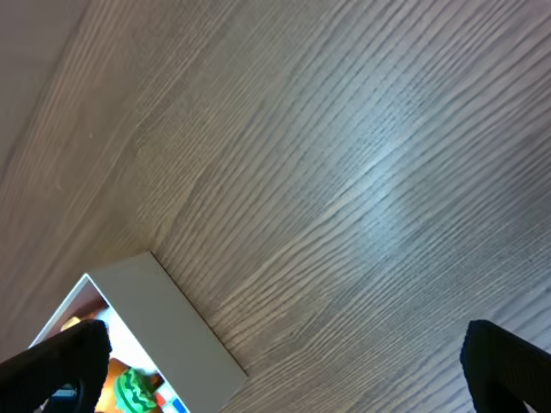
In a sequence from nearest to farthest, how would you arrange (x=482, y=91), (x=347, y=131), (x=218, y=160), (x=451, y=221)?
1. (x=482, y=91)
2. (x=451, y=221)
3. (x=347, y=131)
4. (x=218, y=160)

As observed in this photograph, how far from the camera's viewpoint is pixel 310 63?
1.145 ft

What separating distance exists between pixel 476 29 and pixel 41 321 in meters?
0.664

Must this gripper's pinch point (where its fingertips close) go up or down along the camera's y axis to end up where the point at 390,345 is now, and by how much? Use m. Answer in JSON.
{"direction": "down", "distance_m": 0.099}

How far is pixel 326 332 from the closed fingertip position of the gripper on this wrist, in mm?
303

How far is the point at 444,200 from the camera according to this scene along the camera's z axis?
318 millimetres

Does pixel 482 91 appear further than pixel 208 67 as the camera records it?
No

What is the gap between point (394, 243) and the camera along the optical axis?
0.340m

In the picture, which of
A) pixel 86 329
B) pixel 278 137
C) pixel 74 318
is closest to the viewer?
pixel 86 329

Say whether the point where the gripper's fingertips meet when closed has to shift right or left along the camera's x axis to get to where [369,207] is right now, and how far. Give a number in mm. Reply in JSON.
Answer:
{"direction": "right", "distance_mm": 86}

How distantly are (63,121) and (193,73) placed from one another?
212 mm

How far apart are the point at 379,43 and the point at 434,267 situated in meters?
0.204

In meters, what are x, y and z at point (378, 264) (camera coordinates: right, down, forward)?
(0.096, 0.054, 0.348)

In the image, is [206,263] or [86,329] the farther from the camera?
[206,263]

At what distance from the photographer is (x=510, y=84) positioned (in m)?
0.287

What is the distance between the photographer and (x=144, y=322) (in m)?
0.380

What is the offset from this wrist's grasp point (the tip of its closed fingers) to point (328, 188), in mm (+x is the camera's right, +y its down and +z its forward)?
(50, -52, 263)

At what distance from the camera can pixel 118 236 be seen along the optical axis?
477mm

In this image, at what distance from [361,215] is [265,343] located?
180mm

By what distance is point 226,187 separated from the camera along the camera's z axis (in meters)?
0.404

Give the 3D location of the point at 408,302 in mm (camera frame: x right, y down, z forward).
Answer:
(122, 88, 341)

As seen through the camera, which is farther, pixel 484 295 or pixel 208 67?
pixel 208 67

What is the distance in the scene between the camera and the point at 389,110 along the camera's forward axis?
32.6 centimetres

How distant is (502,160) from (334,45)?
0.175 m

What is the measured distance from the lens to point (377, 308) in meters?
0.354

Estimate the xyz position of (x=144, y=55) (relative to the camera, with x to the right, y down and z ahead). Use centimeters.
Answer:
(-15.0, -17.2, 42.4)
